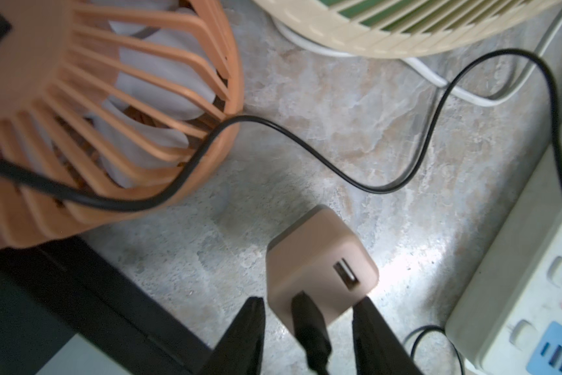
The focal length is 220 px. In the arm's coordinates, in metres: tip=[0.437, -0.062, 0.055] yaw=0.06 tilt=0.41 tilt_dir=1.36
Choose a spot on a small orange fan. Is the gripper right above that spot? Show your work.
Small orange fan: pixel (101, 103)
Going straight down, the gripper lands at: (309, 305)
Gap right in the picture ≈ -0.072 m
Gap up in the picture ≈ 0.077 m
Picture right, in the arm's axes = (cos(yaw), sin(yaw)) = (cos(0.06), sin(0.06)) = (0.998, 0.060)
Picture up, in the arm's axes = (-sin(yaw), cos(yaw)) = (-0.060, 0.998)
Move = gap right × picture right + gap up × picture up = -0.072 × (0.998, 0.060) + 0.077 × (-0.060, 0.998) = (-0.076, 0.073) m
Goal = tip + move = (0.437, -0.062) + (-0.076, 0.073) = (0.361, 0.011) m
Distance to move = √((-0.076)² + 0.073²) = 0.105 m
Lined up (within 0.02 m)? 0.105 ≥ 0.02, so no
